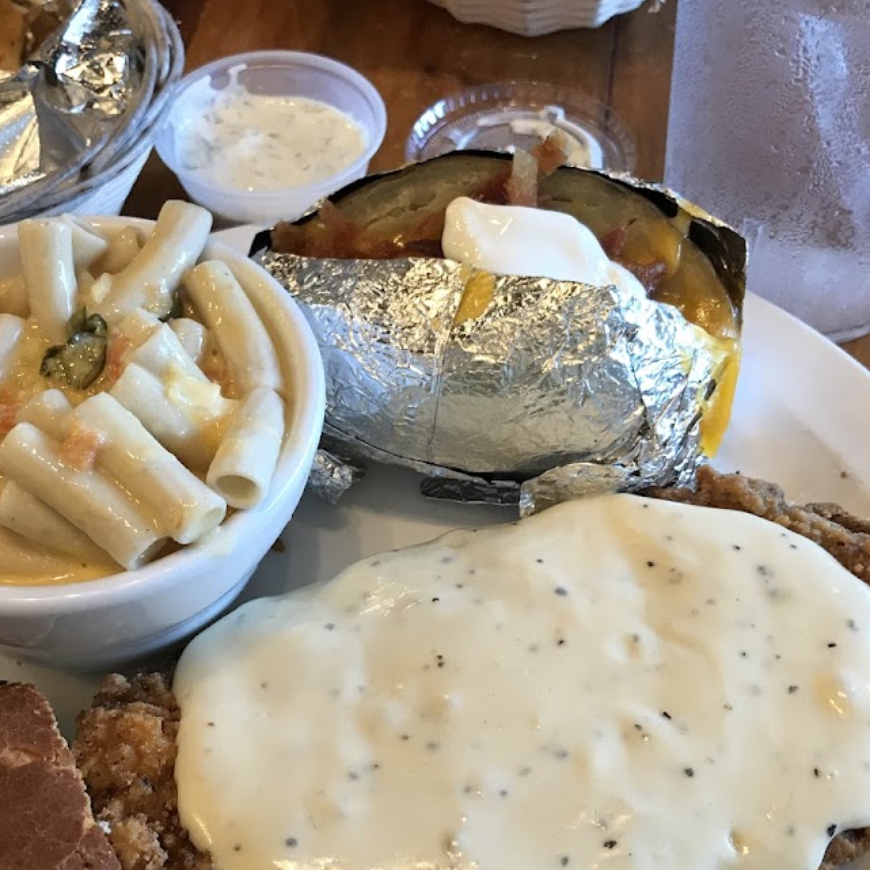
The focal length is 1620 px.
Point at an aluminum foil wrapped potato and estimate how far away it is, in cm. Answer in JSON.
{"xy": [519, 333], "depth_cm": 36.8}
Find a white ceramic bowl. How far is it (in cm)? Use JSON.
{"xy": [71, 607], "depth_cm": 31.7}
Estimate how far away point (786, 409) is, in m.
0.396
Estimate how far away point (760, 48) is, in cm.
38.8
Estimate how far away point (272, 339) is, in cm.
36.1
